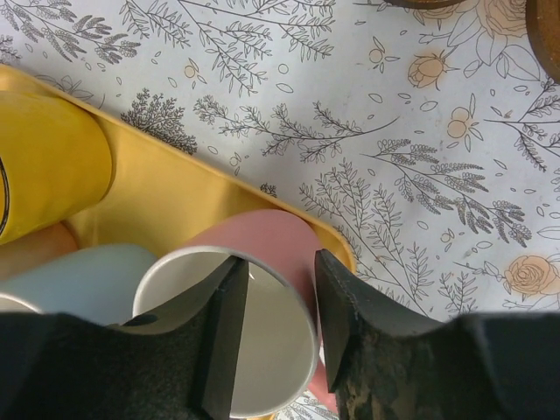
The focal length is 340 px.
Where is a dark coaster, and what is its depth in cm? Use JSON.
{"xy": [544, 26], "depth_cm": 17.1}
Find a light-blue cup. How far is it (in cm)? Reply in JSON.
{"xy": [80, 280], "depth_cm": 18.9}
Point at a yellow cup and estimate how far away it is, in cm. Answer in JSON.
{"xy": [52, 167], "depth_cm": 19.2}
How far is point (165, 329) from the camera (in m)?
0.064
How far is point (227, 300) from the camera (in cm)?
10.0
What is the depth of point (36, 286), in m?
0.171
